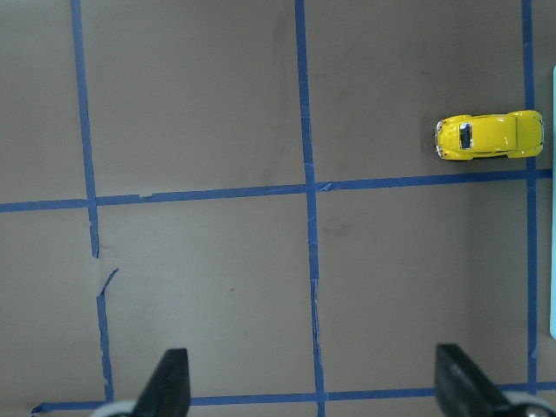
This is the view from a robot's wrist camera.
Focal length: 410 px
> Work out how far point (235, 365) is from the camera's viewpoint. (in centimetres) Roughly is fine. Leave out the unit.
47
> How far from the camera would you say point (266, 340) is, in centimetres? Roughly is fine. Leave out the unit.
47
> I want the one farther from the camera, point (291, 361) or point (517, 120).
point (291, 361)
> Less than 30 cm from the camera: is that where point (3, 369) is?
No.
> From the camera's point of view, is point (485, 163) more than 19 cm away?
Yes.
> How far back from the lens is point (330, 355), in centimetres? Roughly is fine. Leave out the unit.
46
